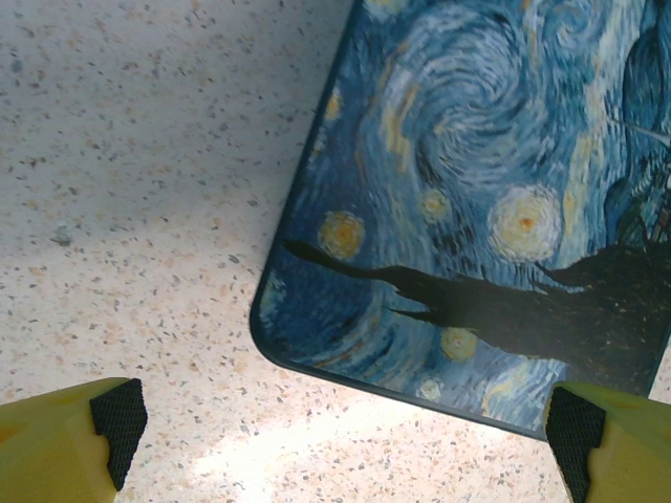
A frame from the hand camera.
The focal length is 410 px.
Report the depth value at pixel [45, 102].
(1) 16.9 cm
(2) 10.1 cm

(1) 16.9 cm

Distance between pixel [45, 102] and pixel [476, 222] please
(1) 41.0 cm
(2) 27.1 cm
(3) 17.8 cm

(3) 17.8 cm

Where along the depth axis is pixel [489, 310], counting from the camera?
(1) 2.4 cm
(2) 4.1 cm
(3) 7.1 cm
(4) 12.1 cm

(4) 12.1 cm

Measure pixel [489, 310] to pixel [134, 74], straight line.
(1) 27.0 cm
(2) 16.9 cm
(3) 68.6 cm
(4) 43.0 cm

(2) 16.9 cm

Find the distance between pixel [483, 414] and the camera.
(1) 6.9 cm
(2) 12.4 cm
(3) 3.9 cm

(2) 12.4 cm

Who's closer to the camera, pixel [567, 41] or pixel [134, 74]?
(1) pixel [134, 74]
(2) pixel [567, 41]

(2) pixel [567, 41]

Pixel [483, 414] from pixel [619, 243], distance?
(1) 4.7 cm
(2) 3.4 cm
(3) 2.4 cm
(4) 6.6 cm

(4) 6.6 cm

